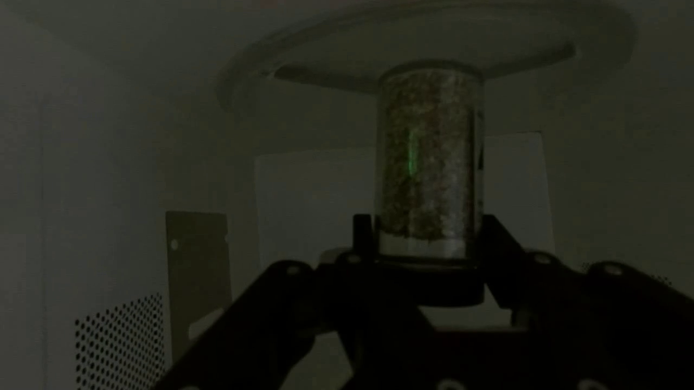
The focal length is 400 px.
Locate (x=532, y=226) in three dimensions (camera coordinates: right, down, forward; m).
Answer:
(0.221, 0.036, 0.482)

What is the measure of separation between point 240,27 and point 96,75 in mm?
82

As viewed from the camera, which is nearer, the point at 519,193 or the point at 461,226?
the point at 461,226

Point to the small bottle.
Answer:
[430,145]

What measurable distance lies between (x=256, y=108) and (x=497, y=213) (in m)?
0.32

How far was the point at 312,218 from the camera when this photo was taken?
0.49 meters

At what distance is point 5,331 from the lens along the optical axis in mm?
142

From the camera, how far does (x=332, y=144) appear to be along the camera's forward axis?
46.3cm

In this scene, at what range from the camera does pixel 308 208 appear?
1.613ft

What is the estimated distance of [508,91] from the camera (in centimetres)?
32.5

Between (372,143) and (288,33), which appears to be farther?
(372,143)

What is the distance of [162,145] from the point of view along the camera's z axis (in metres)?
0.27

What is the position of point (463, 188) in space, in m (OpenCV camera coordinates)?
(0.044, -0.003, 0.155)

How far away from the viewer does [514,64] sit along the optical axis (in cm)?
26.6

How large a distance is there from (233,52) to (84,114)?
3.11 inches

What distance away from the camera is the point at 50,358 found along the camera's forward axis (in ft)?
0.53

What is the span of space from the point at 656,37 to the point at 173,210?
0.32 m

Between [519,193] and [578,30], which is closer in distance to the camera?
[578,30]

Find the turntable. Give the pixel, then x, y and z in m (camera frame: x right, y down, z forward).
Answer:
(434, 31), at (0.044, -0.087, 0.209)
